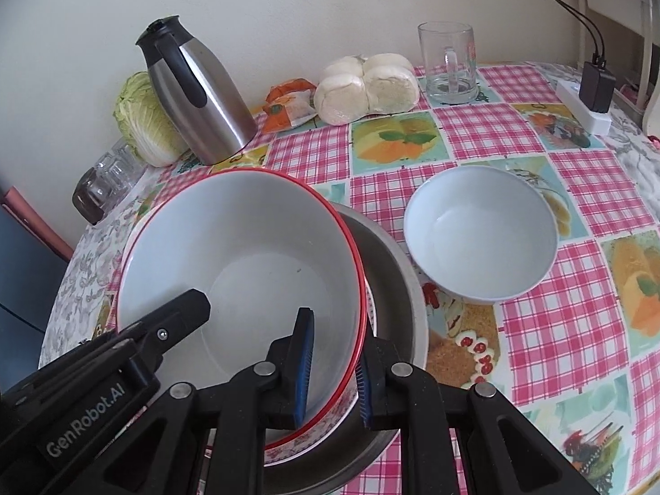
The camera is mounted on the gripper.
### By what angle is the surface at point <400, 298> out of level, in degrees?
23°

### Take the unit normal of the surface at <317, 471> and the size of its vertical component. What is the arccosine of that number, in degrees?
21°

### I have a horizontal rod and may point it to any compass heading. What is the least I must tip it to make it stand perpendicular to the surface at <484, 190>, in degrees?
41°

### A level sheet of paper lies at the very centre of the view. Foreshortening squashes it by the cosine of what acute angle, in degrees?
37°

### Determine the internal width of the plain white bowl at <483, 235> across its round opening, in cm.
10 centimetres

